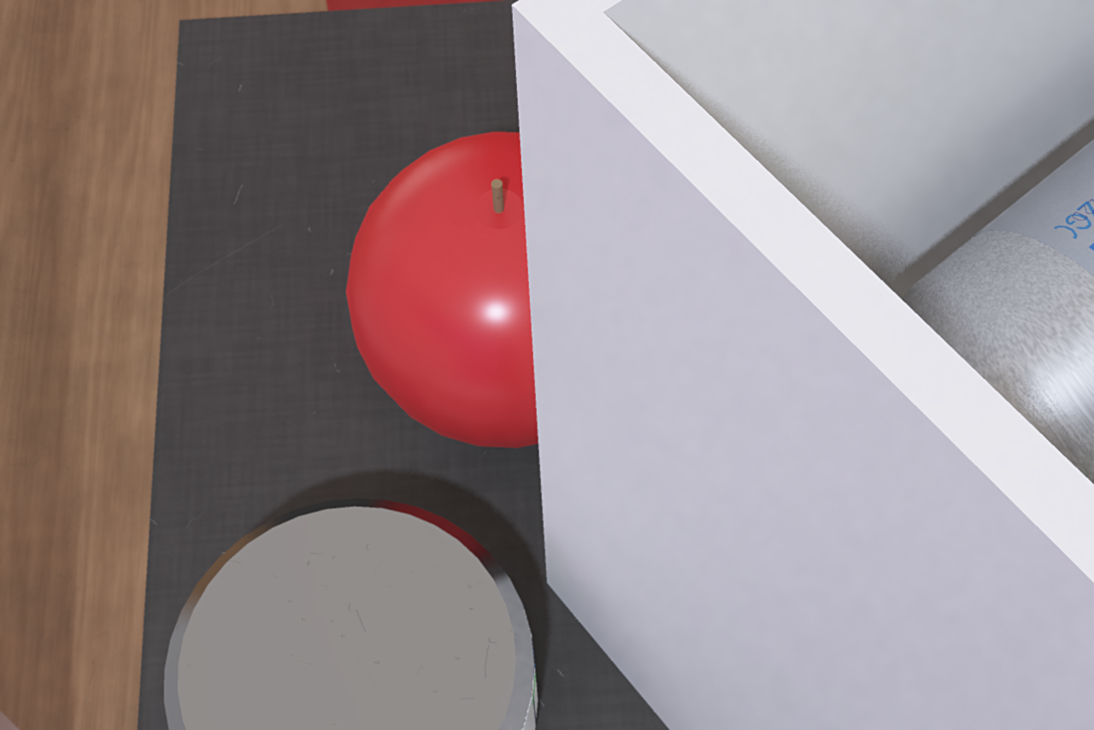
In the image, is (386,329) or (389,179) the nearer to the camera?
(386,329)

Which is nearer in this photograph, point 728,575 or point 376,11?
point 728,575

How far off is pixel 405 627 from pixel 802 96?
160 mm

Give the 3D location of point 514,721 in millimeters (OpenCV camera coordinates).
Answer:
(-7, 80, 380)

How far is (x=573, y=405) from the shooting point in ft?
1.065

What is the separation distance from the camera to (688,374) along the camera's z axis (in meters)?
0.265

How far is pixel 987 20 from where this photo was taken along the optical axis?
329 mm

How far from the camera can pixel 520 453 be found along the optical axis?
17.68 inches

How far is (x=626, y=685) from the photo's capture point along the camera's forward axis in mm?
418

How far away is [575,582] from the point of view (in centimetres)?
40.6

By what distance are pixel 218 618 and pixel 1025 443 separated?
23.5 centimetres

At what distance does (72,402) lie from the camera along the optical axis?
144.3cm

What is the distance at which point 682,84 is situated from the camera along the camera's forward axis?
0.268 m

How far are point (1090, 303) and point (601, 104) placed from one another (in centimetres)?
14.9

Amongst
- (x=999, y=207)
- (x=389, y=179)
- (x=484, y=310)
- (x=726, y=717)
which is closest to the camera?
(x=726, y=717)

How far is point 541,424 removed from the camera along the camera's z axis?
351 mm

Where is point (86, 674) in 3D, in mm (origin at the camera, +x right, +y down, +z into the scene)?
(-360, 241, 1326)

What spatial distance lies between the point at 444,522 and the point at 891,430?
0.203m

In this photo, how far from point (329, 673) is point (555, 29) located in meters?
0.195

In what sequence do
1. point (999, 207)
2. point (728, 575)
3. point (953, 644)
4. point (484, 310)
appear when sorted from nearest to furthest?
1. point (953, 644)
2. point (728, 575)
3. point (484, 310)
4. point (999, 207)

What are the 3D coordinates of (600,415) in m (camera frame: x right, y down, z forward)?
(0.010, 0.009, 0.314)

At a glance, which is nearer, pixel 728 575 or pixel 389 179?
pixel 728 575
